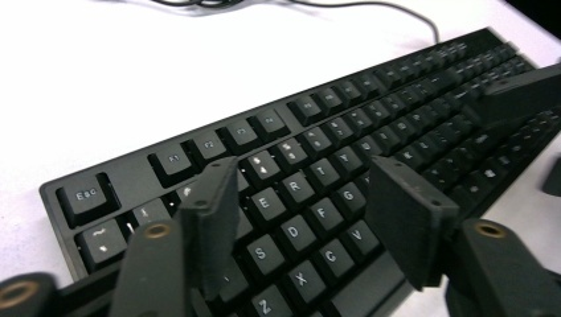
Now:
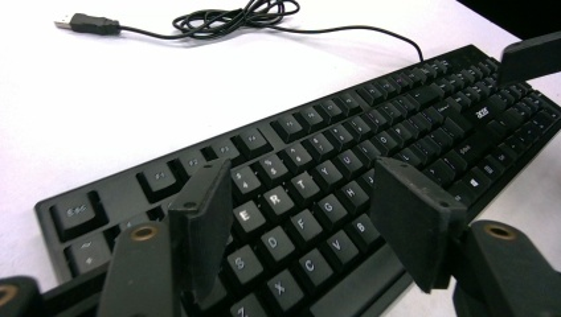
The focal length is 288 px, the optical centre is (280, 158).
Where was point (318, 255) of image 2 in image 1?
[338, 246]
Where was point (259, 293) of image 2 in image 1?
[280, 284]
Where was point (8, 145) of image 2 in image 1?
[3, 119]
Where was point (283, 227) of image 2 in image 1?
[303, 216]
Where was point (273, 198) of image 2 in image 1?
[292, 185]
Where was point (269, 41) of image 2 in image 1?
[280, 13]
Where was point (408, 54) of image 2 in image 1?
[426, 35]
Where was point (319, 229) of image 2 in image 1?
[340, 218]
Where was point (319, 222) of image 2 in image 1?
[339, 211]
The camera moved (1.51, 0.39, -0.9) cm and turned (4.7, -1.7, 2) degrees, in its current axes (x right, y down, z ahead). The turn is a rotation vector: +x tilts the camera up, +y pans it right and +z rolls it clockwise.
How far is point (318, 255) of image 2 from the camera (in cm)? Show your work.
Same point in image 1: (338, 246)
Lens distortion: small
Without the rotation = (338, 246) rotated by (-4.7, 1.7, -2) degrees = (352, 271)
Shift in x = 352 - 318 = 34 px
Pixels from centre = 352 - 280 = 72 px
Depth = (focal length · move right - pixels from centre · move ahead) / shift = (288 · 1.51 - 72 · (-0.9)) / 34 = (434.88 - (-64.8)) / 34 = 499.68 / 34 = 14.7 cm
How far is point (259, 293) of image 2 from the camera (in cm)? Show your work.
Same point in image 1: (280, 284)
Lens distortion: small
Without the rotation = (280, 284) rotated by (-4.7, 1.7, -2) degrees = (294, 313)
Shift in x = 294 - 259 = 35 px
Pixels from centre = 294 - 280 = 14 px
Depth = (focal length · move right - pixels from centre · move ahead) / shift = (288 · 1.51 - 14 · (-0.9)) / 35 = (434.88 - (-12.6)) / 35 = 447.48 / 35 = 12.8 cm
